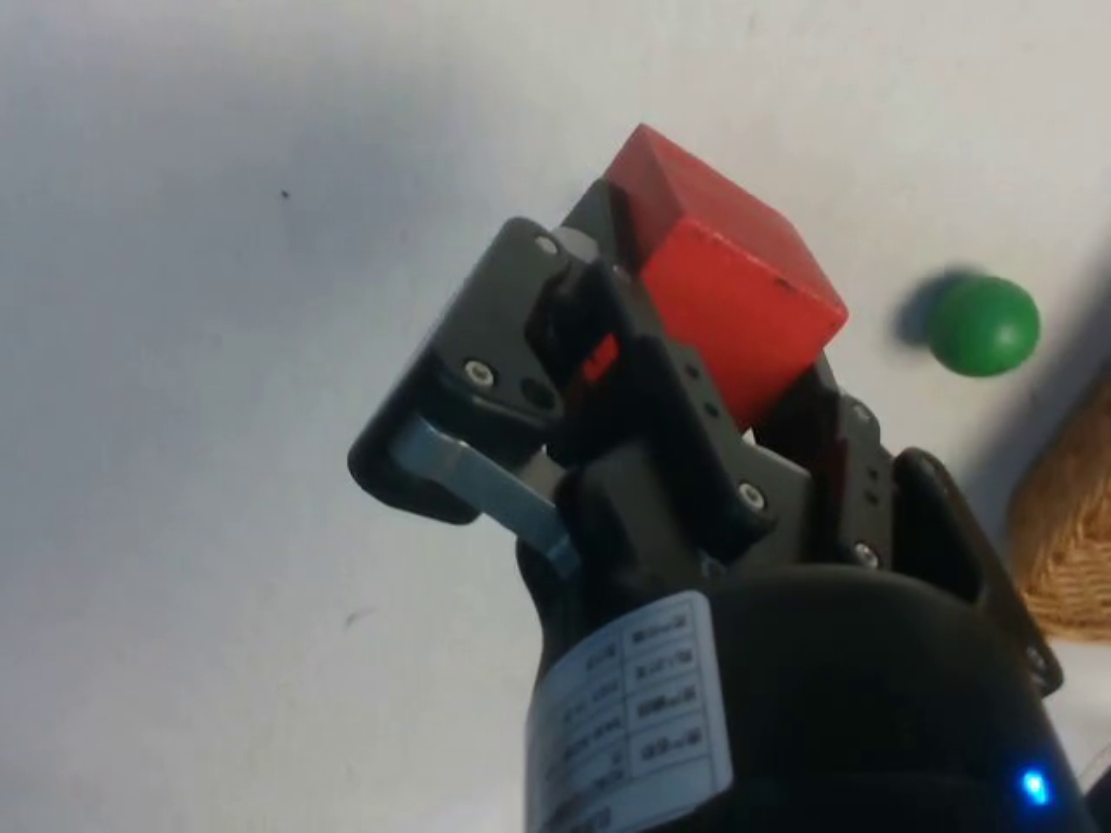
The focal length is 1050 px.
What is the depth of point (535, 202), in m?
0.387
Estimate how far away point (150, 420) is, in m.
0.413
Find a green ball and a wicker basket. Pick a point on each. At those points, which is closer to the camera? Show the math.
Green ball: at (983, 321), depth ~ 42.7 cm
Wicker basket: at (1063, 521), depth ~ 48.6 cm
Comparison: 42.7 < 48.6
Answer: green ball
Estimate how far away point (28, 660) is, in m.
0.481
